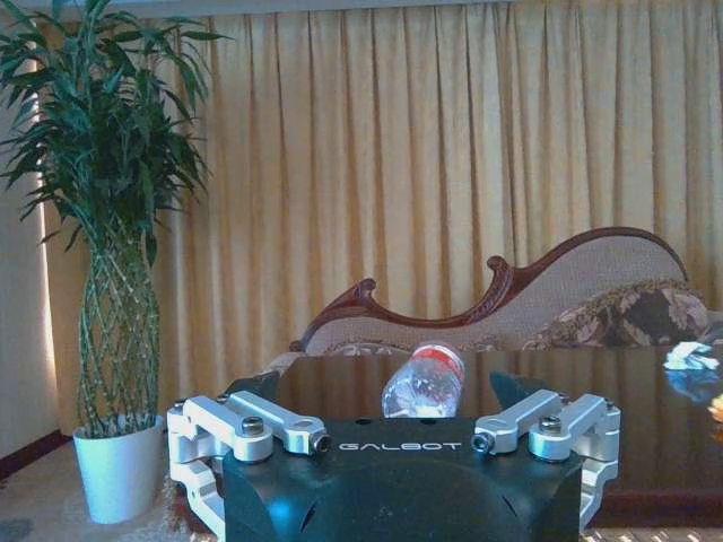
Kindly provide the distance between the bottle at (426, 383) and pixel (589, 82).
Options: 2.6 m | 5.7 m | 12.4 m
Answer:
2.6 m
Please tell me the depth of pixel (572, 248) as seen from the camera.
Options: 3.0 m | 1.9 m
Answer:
1.9 m
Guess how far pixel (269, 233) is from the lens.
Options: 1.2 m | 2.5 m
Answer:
2.5 m
